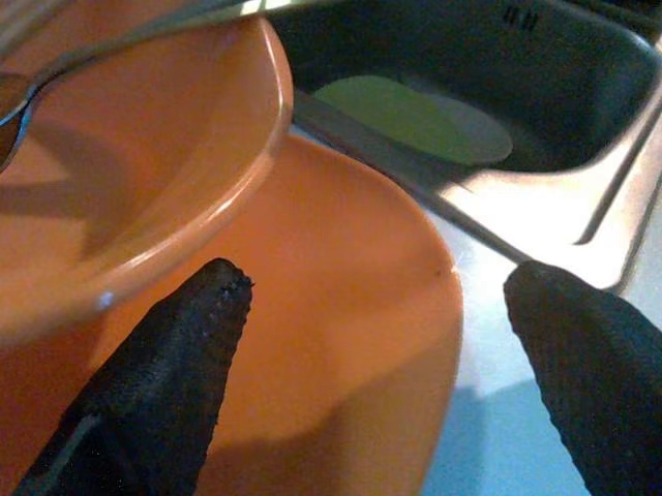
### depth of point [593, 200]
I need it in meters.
0.222m

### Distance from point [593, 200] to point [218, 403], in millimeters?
220mm

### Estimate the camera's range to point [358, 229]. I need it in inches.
6.2in

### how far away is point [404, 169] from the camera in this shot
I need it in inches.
8.3in

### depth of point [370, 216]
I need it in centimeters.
15.9cm

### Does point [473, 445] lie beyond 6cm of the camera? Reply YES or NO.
YES

